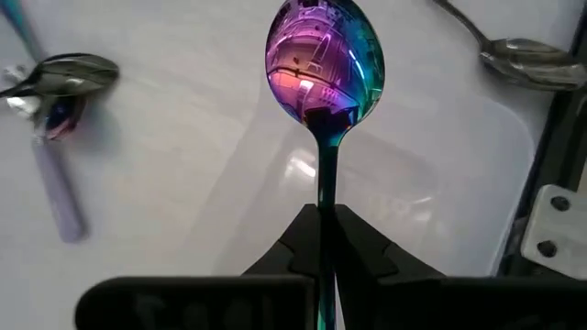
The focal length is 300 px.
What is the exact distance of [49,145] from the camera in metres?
0.25

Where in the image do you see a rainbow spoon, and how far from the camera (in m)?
(323,68), 0.090 m

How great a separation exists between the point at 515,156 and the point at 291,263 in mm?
223

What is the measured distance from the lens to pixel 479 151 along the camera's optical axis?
218 mm

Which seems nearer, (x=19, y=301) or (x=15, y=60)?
(x=19, y=301)

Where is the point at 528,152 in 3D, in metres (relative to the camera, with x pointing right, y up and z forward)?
(0.169, 0.011, 0.214)

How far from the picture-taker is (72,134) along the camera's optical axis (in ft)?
0.83

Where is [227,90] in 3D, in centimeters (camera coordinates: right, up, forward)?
(-6.0, 6.5, 25.0)

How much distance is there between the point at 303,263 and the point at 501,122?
22.7 cm

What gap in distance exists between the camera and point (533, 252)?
0.582 feet

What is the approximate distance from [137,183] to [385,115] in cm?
20.5

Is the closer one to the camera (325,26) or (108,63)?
(325,26)

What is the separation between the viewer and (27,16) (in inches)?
11.35

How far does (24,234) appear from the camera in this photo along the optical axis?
0.23 m

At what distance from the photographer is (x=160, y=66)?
0.26 m

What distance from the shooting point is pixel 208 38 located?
26.4 cm

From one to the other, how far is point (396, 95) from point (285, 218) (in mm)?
130

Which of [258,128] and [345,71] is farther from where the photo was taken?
[258,128]
